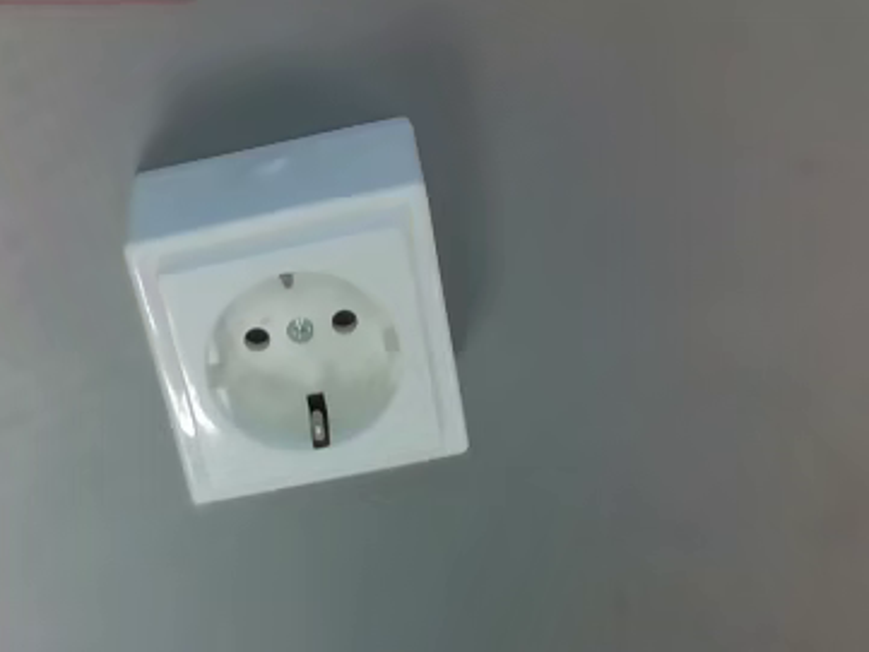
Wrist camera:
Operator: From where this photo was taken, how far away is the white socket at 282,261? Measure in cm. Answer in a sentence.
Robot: Seen from the camera, the white socket at 282,261 lies at a depth of 28.6 centimeters.
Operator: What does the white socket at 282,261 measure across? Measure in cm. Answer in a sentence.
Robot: To fit around the white socket at 282,261, the fingers should spread 5.9 centimeters.
